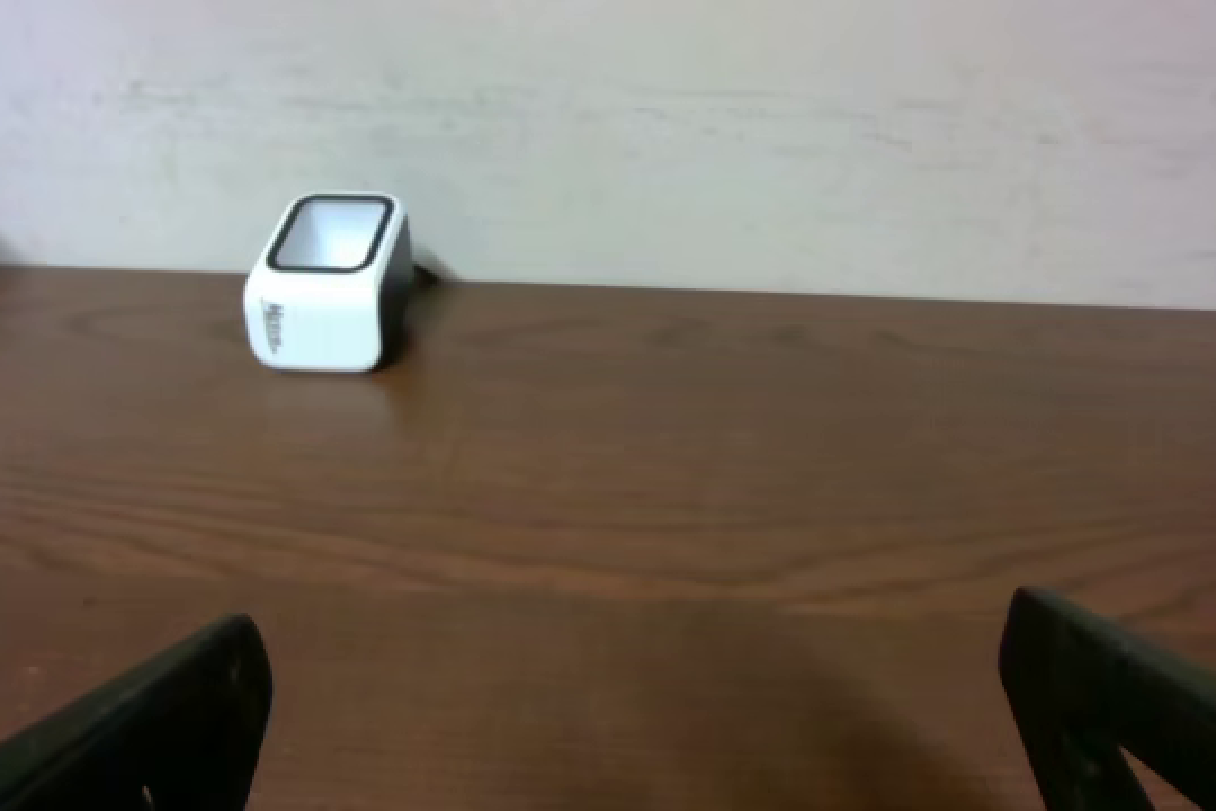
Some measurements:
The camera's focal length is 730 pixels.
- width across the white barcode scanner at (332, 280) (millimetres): 107
